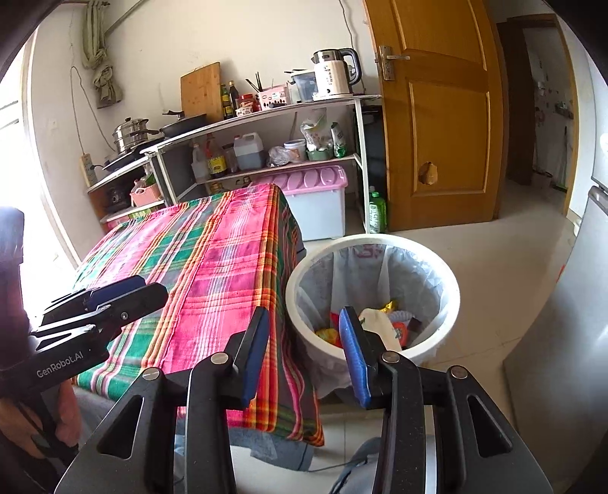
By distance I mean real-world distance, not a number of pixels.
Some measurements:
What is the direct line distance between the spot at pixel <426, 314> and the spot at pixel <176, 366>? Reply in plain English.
Estimated: 37.5 centimetres.
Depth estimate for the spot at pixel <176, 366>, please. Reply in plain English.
Somewhere near 18.9 centimetres.
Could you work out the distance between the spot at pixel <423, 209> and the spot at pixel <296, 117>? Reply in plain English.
Straight line: 92.0 centimetres.
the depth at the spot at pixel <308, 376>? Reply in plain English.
It's roughly 27.6 centimetres from the lens.
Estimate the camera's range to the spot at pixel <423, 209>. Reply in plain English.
The camera is 114.4 centimetres from the spot at pixel <423, 209>.
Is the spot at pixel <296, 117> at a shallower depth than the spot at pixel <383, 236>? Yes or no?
no
